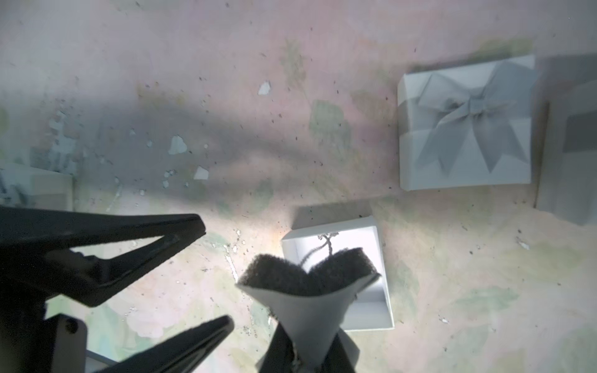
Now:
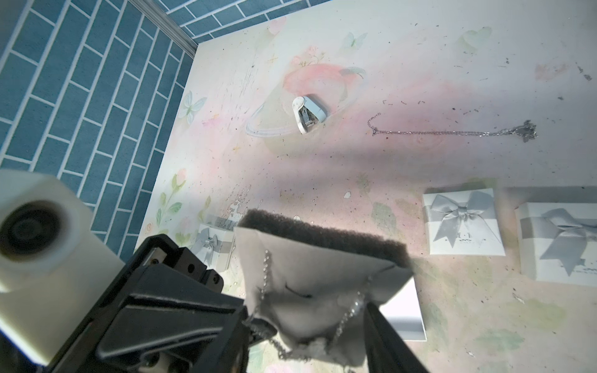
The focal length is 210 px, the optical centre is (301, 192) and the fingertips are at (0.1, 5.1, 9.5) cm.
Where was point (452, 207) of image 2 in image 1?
[459, 98]
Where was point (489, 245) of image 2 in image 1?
[508, 168]
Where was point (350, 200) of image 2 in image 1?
[270, 98]
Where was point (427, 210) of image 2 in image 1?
[408, 110]
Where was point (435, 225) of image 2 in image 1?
[420, 137]
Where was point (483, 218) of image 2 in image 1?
[507, 119]
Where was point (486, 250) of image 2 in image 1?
[499, 177]
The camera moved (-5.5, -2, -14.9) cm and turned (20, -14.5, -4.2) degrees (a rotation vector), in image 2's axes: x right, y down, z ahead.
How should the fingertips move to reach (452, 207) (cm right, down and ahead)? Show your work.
Same point in image 1: (459, 98)
Lens distortion: small
With the camera's turn undone = (459, 98) rotated by (-20, 14.5, 4.2) degrees = (547, 179)
Shift in x = 547 − 452 = 95 px
Pixels from centre = 547 − 301 = 246 px
Depth = (focal length × move right − pixels from centre × move ahead) ÷ shift = (210 × (-5.5) − 246 × (-14.9)) ÷ 95 = (-1155 − (-3665.4)) ÷ 95 = 2510.4 ÷ 95 = 26.4 cm
Right of the camera ≈ 19.0 cm
Down from the camera ≈ 1.7 cm
From the fingertips = (right, down, depth) − fingertips = (19.0, 1.7, 26.4) − (0.1, 5.1, 9.5) = (18.9, -3.4, 16.9) cm
Between the fingers? no
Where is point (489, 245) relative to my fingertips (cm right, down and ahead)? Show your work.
Same point in image 1: (508, 168)
Lens distortion: small
With the camera's turn undone = (508, 168) rotated by (-20, 14.5, 4.2) degrees = (664, 273)
Shift in x = 664 − 489 = 175 px
Pixels from centre = 664 − 301 = 363 px
Depth = (focal length × move right − pixels from centre × move ahead) ÷ shift = (210 × (-5.5) − 363 × (-14.9)) ÷ 175 = (-1155 − (-5408.7)) ÷ 175 = 4253.7 ÷ 175 = 24.3 cm
Right of the camera ≈ 21.8 cm
Down from the camera ≈ 5.7 cm
From the fingertips = (right, down, depth) − fingertips = (21.8, 5.7, 24.3) − (0.1, 5.1, 9.5) = (21.7, 0.6, 14.8) cm
Between the fingers? no
